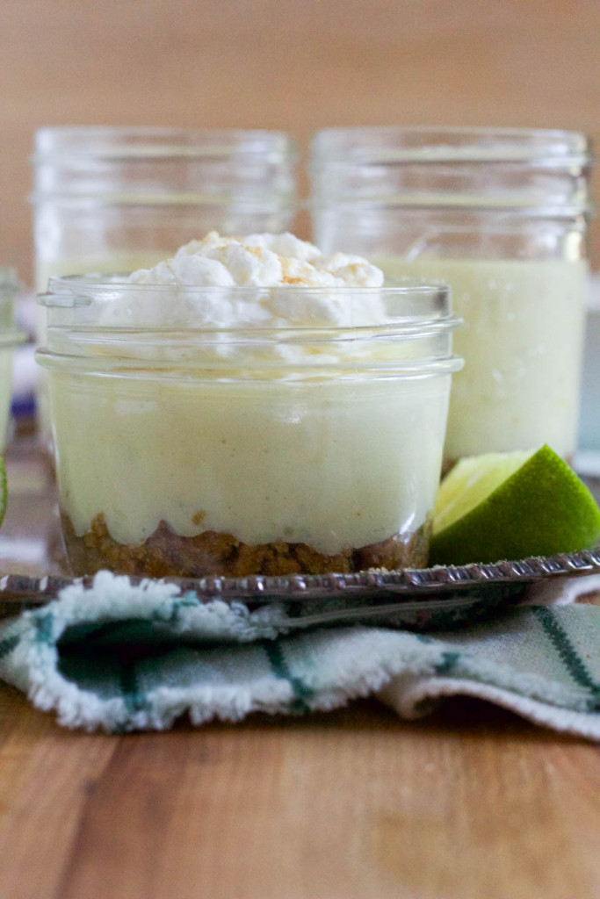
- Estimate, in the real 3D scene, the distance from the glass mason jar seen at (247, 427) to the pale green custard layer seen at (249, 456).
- From the glass mason jar seen at (247, 427) to the pale green custard layer seen at (249, 456) it is 0.5 centimeters.
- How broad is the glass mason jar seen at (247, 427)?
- To grasp the glass mason jar seen at (247, 427), the gripper must open about 6.9 centimeters.
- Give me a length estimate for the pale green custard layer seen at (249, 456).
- From one end to the other, the pale green custard layer seen at (249, 456) is roughly 6.7 centimeters.
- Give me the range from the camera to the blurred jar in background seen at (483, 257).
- The camera is separated from the blurred jar in background seen at (483, 257) by 38.4 centimeters.
